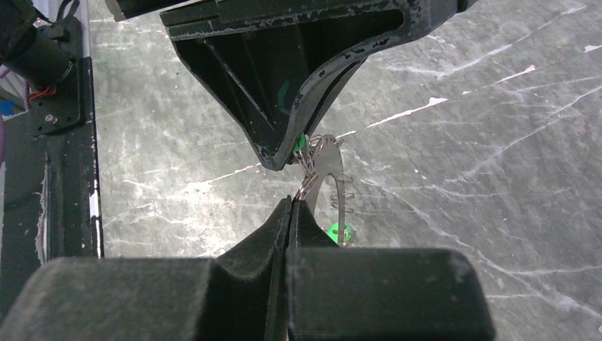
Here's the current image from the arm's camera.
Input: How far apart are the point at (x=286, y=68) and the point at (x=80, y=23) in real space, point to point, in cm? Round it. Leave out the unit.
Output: 54
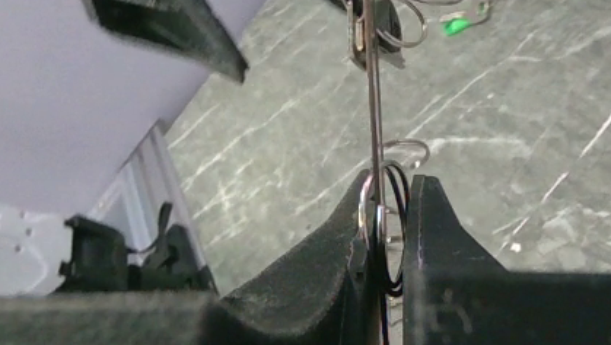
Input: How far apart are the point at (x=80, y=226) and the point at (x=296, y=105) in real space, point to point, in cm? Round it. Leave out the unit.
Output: 23
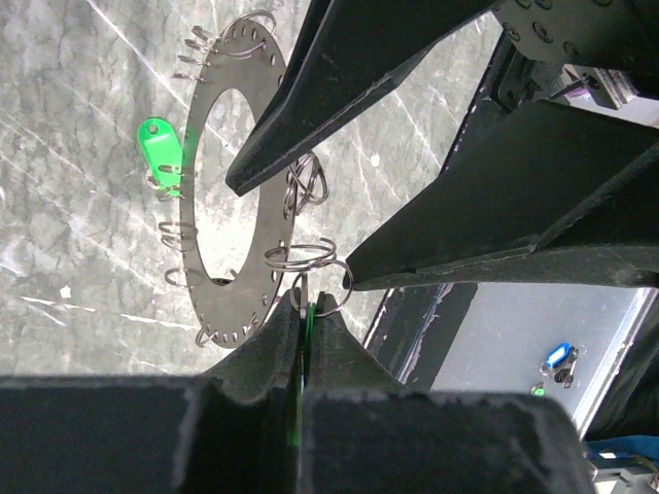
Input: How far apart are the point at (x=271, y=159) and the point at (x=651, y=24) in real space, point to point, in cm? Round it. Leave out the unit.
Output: 7
